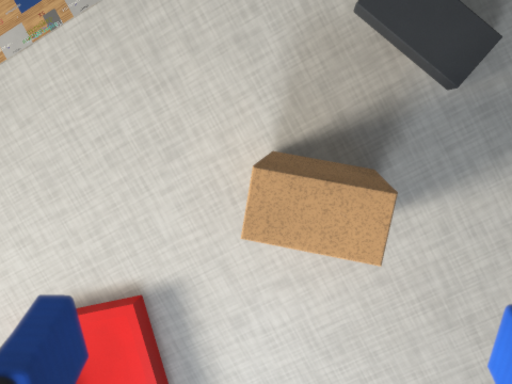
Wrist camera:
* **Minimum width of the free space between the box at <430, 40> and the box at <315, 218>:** 2.9 inches
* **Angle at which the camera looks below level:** 78°
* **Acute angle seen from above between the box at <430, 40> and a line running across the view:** 39°
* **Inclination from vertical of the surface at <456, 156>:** 90°
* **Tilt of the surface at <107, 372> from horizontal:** 0°
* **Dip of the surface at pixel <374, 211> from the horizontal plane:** 0°
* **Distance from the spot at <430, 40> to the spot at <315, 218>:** 5.7 inches
